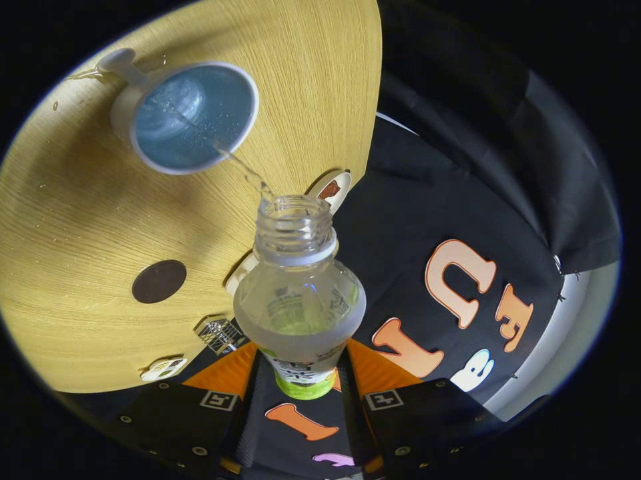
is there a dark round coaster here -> Yes
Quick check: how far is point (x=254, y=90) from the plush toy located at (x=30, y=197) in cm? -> I can't tell, because I don't see any plush toy.
